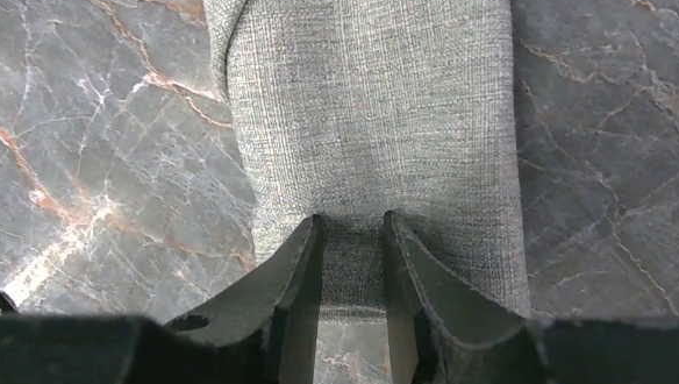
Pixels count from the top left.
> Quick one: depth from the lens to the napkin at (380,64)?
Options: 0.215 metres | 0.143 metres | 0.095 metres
0.143 metres
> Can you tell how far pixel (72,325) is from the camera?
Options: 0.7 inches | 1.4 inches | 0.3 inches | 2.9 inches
1.4 inches
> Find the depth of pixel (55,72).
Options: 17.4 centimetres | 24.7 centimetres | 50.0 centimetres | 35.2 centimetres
17.4 centimetres
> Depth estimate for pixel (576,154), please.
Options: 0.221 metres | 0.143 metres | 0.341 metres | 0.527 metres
0.143 metres
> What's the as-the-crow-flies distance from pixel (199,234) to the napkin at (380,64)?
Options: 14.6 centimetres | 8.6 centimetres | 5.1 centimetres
8.6 centimetres
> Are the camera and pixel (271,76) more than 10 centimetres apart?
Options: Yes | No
Yes
